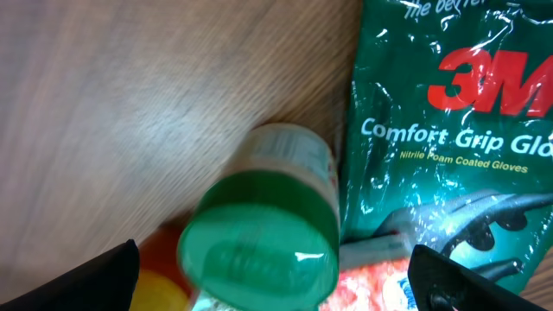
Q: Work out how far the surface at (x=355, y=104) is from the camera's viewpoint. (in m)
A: 0.149 m
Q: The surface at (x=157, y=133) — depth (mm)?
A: 193 mm
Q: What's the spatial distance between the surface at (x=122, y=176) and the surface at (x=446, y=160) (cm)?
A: 22.3 cm
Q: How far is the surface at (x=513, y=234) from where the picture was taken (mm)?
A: 165 mm
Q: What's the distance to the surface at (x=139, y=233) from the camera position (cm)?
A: 24.4 cm
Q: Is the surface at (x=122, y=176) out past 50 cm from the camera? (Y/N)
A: N
